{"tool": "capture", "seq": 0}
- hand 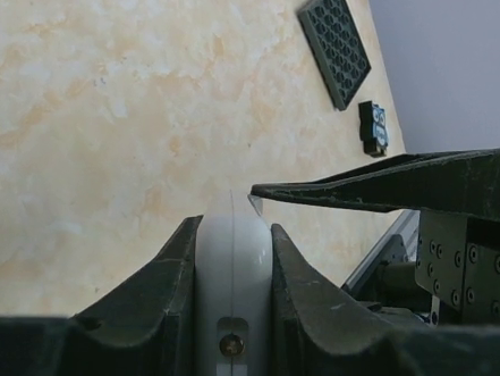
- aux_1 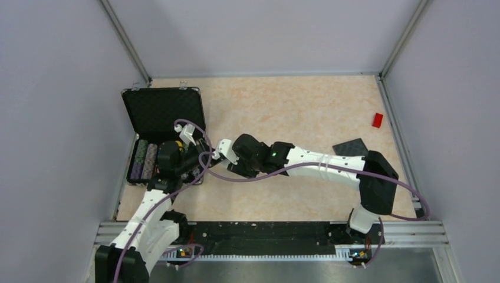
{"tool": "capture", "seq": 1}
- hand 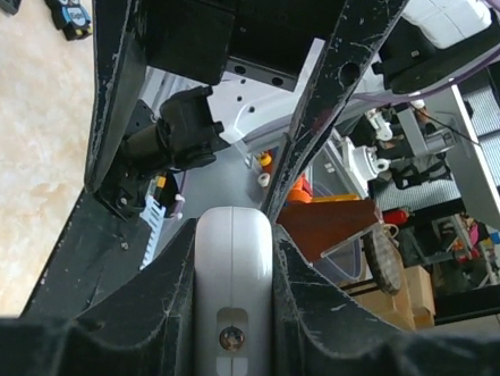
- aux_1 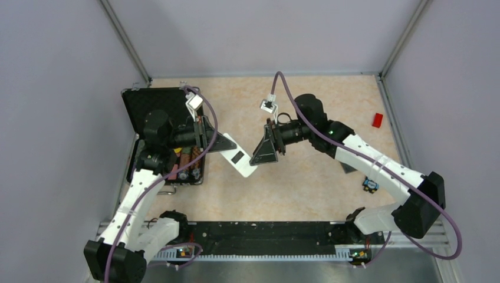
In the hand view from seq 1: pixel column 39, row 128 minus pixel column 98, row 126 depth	13.1 inches
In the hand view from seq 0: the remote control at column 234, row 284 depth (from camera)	3.9 inches
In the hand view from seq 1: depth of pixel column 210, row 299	3.9 inches
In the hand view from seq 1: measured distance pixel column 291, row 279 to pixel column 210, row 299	0.7 inches
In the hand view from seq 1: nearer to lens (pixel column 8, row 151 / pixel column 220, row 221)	pixel column 220, row 221
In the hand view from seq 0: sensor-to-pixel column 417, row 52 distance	31.7 inches
